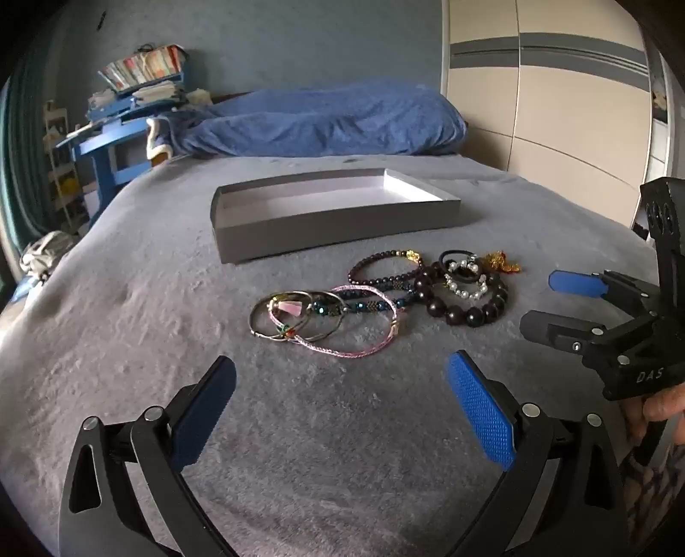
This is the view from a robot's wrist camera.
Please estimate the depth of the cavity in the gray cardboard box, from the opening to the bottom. about 4 centimetres
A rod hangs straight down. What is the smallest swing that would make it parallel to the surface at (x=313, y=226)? about 3°
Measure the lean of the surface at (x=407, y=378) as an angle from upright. about 90°
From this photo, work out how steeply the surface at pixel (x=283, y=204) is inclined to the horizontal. about 3°
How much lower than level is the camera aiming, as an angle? about 34°
